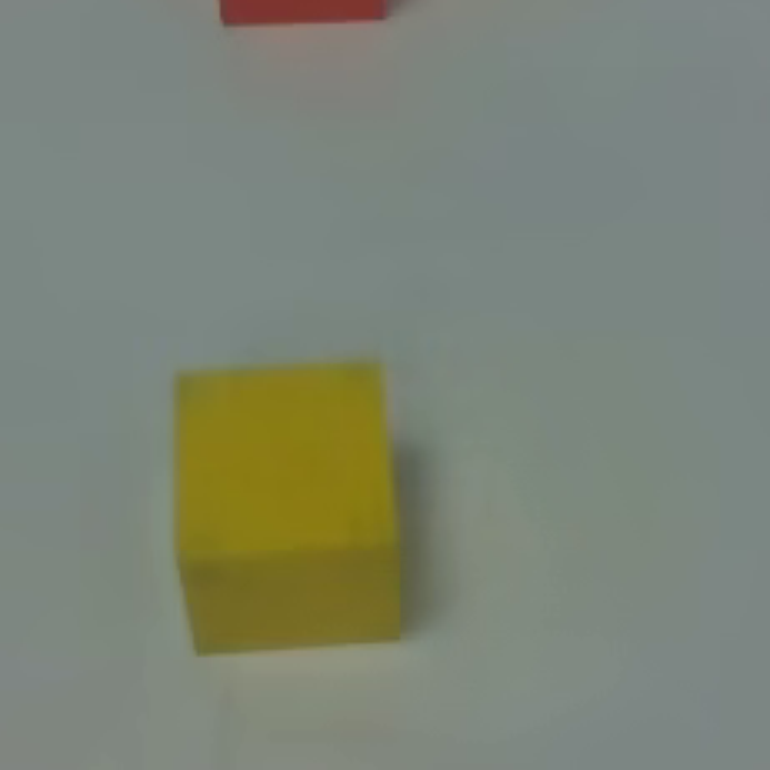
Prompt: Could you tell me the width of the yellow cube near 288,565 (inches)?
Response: 1.6

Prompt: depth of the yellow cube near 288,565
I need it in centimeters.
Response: 37.1

